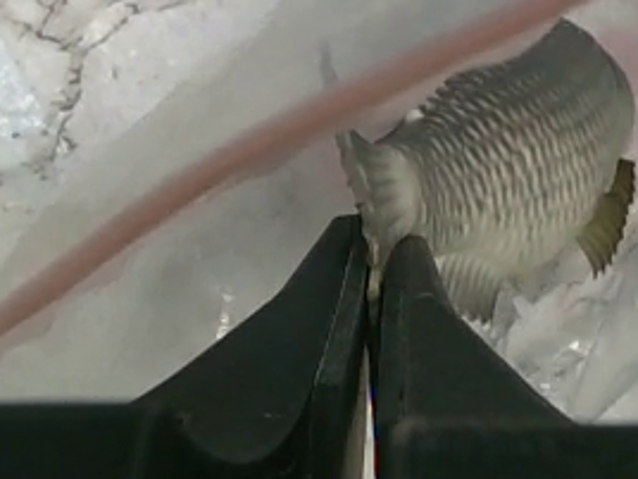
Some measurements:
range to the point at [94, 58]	24.8 cm.
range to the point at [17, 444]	3.5 cm.
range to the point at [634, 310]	31.2 cm.
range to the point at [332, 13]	27.3 cm.
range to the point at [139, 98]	25.2 cm.
